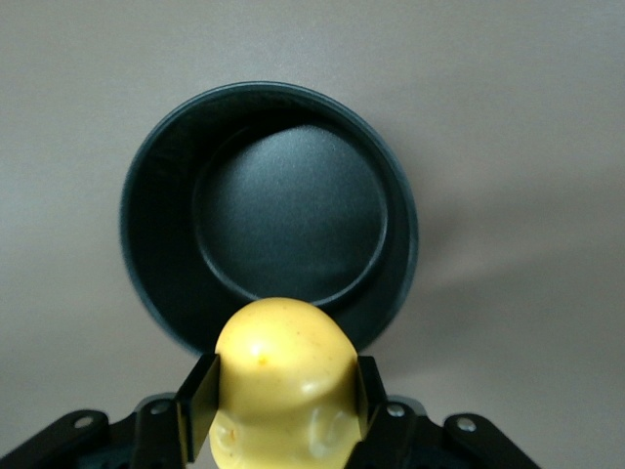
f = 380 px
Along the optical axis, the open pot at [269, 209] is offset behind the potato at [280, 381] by 155 millimeters.
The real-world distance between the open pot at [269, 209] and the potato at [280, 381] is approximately 172 millimeters.
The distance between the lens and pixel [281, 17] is 267 millimeters.
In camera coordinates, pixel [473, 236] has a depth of 284 millimeters.
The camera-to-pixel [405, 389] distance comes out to 315 millimeters.
